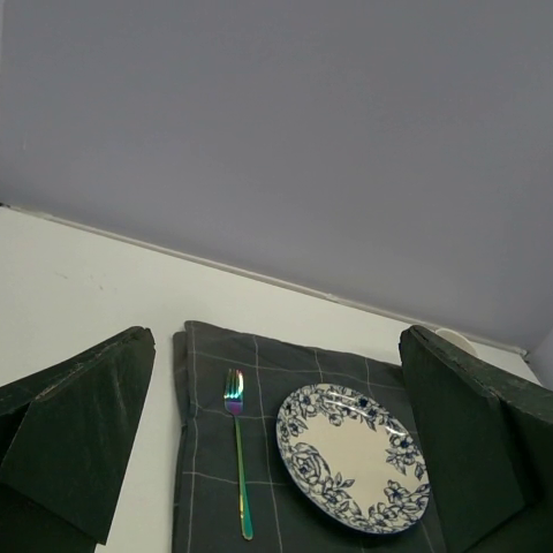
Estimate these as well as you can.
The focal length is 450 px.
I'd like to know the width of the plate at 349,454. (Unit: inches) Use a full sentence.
Edge to edge, the plate at 349,454 spans 8.3 in.

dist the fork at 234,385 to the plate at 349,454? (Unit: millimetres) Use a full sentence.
The 3D distance between the fork at 234,385 and the plate at 349,454 comes to 174 mm.

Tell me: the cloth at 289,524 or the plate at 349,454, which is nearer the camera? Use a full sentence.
Between the cloth at 289,524 and the plate at 349,454, the one that comes first in depth is the cloth.

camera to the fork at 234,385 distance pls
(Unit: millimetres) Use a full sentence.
The distance between the lens and the fork at 234,385 is 591 mm.

